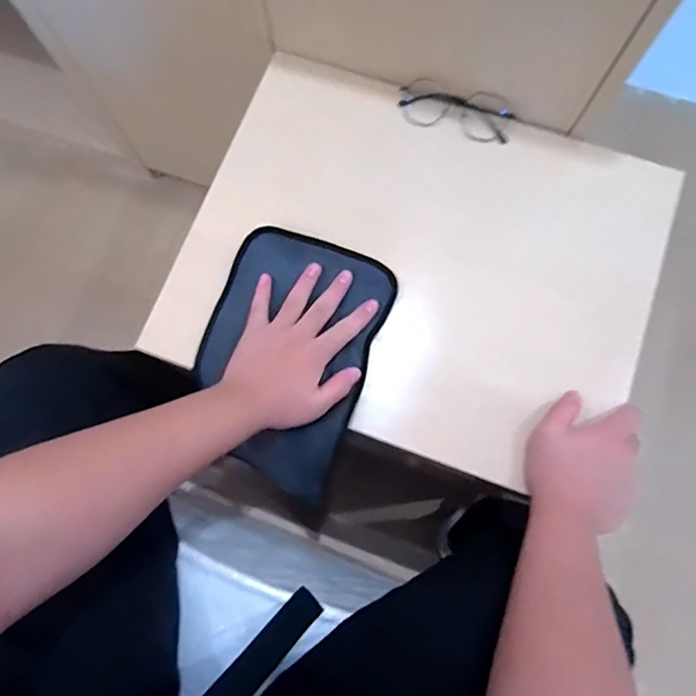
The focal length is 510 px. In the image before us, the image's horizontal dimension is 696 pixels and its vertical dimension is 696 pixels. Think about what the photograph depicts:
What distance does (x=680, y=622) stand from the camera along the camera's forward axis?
1.043 metres

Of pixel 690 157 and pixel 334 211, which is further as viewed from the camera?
pixel 690 157

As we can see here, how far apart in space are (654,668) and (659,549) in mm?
231

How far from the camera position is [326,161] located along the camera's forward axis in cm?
62.1

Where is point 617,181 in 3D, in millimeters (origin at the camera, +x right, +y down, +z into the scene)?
(300, -186, 575)

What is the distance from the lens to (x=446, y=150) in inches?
24.08

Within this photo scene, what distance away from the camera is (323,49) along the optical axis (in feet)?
2.023

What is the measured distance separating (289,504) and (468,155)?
0.659 meters

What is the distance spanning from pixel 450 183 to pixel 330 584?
496 mm

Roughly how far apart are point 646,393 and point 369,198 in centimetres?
84.4

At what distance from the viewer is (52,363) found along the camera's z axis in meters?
0.535

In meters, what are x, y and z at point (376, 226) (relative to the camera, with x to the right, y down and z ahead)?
(0.037, -0.158, 0.664)

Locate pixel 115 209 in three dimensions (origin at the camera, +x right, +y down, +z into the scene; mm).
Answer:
(-526, -314, 1152)

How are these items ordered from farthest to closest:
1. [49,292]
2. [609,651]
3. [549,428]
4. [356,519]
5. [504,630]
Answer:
[49,292], [356,519], [549,428], [504,630], [609,651]

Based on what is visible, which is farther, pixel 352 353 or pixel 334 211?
pixel 334 211

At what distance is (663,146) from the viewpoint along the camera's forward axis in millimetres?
1280

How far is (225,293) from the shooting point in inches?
21.61

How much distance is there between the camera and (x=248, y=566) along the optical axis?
54.5 cm

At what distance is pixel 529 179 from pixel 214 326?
1.303 ft

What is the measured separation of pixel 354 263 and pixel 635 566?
1.046 m

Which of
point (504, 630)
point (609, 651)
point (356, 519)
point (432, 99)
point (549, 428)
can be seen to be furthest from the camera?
point (356, 519)

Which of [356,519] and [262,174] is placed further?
[356,519]

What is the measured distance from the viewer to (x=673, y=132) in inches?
49.68
